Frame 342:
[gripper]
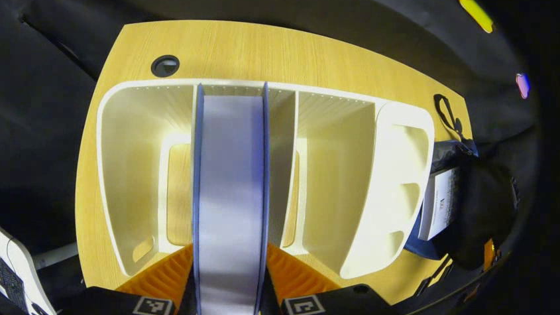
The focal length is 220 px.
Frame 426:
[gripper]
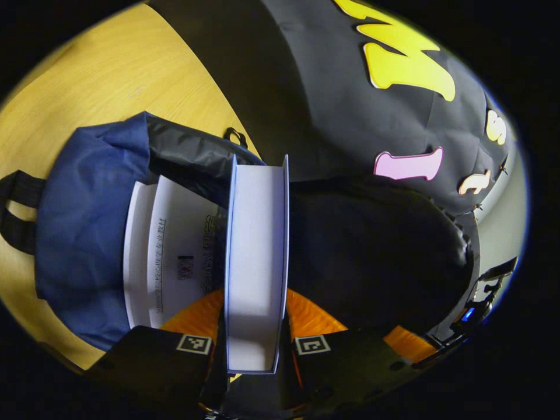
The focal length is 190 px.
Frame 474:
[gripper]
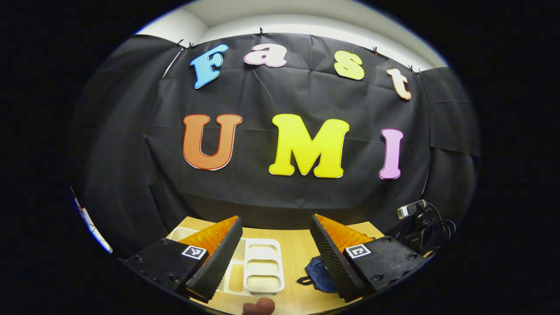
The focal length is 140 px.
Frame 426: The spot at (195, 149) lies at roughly 16.3 centimeters from the camera.
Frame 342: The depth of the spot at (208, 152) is 11.5 centimeters.
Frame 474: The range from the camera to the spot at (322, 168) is 55.7 centimeters.
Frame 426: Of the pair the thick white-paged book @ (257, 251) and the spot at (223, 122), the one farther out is the spot at (223, 122).
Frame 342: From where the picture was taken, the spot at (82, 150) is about 25.4 centimeters away.
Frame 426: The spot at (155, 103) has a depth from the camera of 15.3 centimeters.
